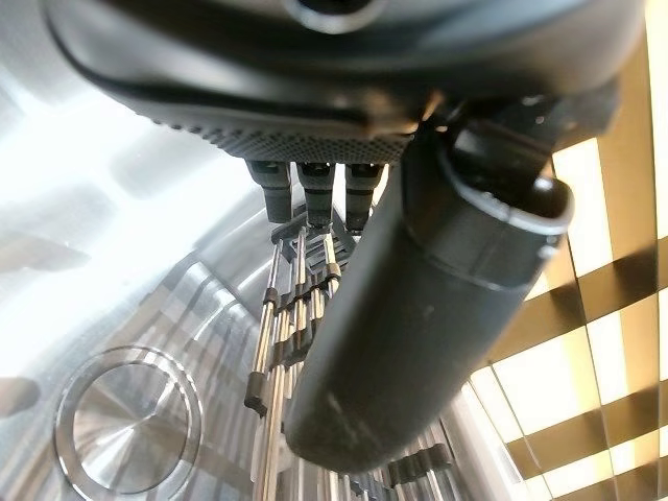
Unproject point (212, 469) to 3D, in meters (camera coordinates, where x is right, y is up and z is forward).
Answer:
(-0.129, -0.196, 0.302)

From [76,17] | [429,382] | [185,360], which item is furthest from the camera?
[185,360]

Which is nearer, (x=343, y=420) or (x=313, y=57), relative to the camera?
(x=313, y=57)

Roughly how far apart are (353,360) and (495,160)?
44mm

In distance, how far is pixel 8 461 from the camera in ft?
0.648

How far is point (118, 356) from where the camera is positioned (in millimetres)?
295

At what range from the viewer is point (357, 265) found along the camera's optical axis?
0.206 ft

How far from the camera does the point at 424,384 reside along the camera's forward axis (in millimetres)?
61

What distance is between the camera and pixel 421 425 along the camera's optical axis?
0.067 metres

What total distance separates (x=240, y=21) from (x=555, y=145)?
0.050 meters

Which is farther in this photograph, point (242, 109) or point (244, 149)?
point (244, 149)

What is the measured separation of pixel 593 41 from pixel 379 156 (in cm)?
4.6

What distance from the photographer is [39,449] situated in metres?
0.214

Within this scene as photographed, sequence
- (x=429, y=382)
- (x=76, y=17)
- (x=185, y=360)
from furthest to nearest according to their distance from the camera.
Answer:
1. (x=185, y=360)
2. (x=429, y=382)
3. (x=76, y=17)

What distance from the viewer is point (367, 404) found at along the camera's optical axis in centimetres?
6.5

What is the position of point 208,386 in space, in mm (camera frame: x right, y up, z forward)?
(-155, -137, 351)

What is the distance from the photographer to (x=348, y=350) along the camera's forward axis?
0.063m

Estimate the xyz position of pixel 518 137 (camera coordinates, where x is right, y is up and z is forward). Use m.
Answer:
(0.027, 0.020, 0.050)

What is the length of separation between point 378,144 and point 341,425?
6.3 cm

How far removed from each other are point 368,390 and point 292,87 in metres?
0.055

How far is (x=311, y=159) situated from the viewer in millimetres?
87

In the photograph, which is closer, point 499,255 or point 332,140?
point 499,255

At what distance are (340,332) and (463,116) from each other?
45mm
